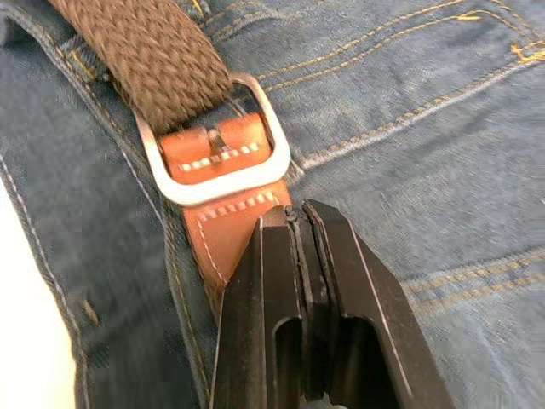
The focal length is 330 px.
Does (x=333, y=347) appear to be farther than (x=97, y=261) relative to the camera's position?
No

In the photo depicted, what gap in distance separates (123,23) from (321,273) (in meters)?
0.090

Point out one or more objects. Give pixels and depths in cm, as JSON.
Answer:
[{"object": "silver rectangular buckle", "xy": [228, 187], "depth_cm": 9.7}]

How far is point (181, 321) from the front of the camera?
92 mm

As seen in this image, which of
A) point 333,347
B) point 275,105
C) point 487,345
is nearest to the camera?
point 333,347

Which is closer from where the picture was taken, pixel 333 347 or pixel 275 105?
pixel 333 347

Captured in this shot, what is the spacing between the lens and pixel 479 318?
0.096 meters

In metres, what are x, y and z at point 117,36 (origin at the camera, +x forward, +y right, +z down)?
(0.096, -0.045, -0.048)

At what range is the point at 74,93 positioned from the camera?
0.387ft

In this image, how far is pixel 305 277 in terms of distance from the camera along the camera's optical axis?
0.065m

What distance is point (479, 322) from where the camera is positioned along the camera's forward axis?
0.314 feet

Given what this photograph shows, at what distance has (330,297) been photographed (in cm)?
6.0

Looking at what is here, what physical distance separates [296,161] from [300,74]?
0.122 feet

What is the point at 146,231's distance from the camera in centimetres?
10.3

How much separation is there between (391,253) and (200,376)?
6.5cm

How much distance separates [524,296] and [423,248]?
32 millimetres

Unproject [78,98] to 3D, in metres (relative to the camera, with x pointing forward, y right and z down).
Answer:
(0.117, -0.069, -0.036)

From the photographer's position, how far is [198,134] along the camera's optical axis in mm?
99
